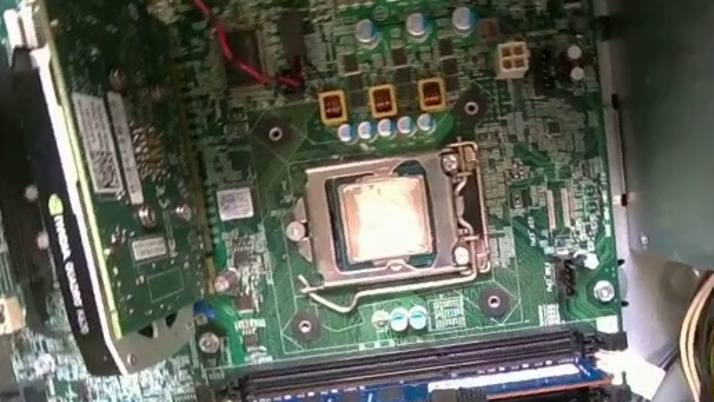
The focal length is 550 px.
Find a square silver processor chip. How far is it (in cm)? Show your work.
Position in the image: (387, 227)
Edge pixels: (343, 223), (427, 213)
Apparent size = √((427 - 343)² + (223 - 213)²) = 85 px
Actual size ≈ 3.2 cm
Distance = focal length × actual size / apparent size = 550 × 3.2 / 85 = 20.7 cm
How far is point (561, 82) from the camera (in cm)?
20.6
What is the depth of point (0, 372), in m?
0.211
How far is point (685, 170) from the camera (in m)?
0.171
